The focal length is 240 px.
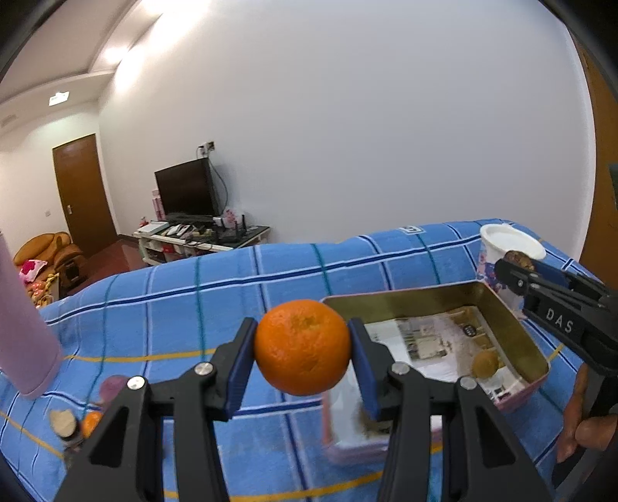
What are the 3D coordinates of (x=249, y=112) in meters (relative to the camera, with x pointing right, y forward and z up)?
(-0.336, 1.249, 0.963)

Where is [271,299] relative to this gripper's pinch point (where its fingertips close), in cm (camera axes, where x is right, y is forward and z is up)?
(-3.6, 14.0, -0.6)

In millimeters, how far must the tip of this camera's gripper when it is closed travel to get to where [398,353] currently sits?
135

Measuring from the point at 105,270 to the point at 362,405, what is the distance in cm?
349.3

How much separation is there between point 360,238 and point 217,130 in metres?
1.59

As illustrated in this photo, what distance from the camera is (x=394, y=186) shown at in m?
1.09

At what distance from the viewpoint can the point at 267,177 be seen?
142.3cm

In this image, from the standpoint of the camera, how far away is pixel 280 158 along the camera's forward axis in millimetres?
1315

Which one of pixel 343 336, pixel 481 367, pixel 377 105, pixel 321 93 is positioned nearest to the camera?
pixel 343 336

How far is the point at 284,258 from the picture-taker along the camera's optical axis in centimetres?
29.3

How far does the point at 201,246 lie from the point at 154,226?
923 mm

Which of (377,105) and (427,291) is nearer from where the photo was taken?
(427,291)

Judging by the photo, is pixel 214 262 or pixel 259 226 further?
pixel 259 226

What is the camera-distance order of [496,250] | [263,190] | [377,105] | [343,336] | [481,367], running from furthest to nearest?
1. [263,190]
2. [377,105]
3. [496,250]
4. [481,367]
5. [343,336]

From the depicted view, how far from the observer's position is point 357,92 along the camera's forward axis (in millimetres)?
936

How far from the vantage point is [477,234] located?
32.0 cm

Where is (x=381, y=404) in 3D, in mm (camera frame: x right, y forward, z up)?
(26, 64, -46)

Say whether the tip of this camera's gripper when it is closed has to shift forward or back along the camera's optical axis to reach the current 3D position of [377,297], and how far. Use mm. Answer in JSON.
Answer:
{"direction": "forward", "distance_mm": 100}

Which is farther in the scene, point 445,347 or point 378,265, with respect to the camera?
point 378,265

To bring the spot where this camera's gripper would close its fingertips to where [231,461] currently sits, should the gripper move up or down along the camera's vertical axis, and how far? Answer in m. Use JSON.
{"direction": "down", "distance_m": 0.116}

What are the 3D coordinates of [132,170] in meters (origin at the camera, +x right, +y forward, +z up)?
(-2.140, 2.223, 1.184)

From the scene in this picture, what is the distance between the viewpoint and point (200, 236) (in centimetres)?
151.6

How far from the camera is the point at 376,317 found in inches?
9.71

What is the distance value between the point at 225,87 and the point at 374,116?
103.4cm

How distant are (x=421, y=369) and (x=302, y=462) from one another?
13.5cm

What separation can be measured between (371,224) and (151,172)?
2276 mm

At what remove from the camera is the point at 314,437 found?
0.15 meters
